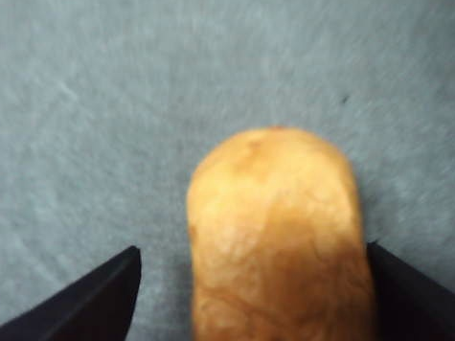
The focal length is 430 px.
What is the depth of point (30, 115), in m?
0.151
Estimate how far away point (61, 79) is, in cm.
15.4
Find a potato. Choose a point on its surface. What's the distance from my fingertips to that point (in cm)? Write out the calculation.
Where the fingertips would meet: at (256, 259), depth ≈ 12.3 cm
Potato: at (284, 296), depth ≈ 9.6 cm
Ahead = object depth - fingertip depth = 9.6 - 12.3 = -2.7 cm
Right of the fingertips ≈ 0.6 cm
Down from the fingertips ≈ 0.1 cm
Total distance = √(ahead² + right² + down²) = √((-2.7)² + 0.6² + 0.1²) = 2.8 cm
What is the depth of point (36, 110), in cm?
15.1
